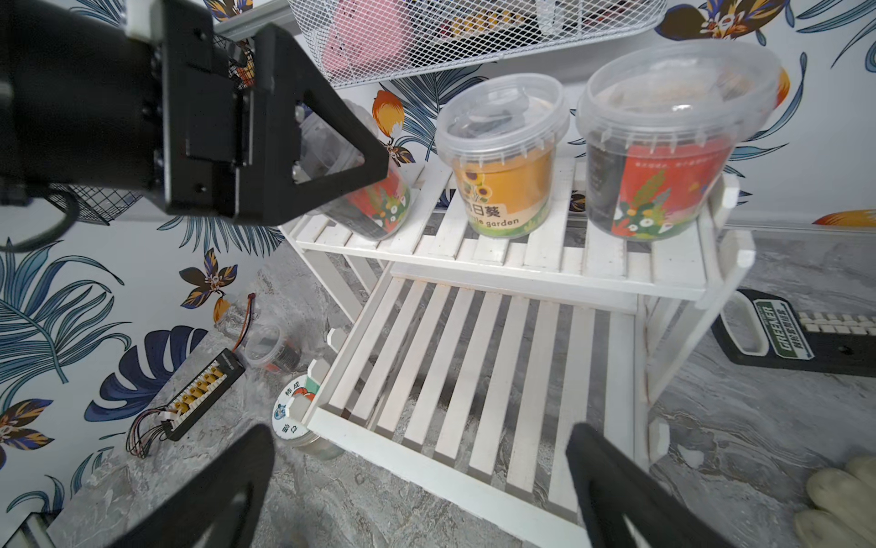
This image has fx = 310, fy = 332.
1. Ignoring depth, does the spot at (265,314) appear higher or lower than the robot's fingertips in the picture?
higher
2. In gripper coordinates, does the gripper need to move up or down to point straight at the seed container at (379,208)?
up
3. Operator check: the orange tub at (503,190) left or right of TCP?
right
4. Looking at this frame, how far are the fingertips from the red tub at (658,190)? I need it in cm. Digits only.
14.2
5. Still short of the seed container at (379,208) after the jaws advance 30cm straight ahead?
no
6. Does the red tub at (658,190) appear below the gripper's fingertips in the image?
no
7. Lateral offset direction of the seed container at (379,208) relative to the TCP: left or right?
left
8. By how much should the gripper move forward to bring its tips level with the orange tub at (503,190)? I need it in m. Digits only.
0.103
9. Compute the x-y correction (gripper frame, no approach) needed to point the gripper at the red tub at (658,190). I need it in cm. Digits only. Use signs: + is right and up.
10.5, 5.5
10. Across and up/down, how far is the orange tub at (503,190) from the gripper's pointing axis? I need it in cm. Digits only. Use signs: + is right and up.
4.1, 4.9
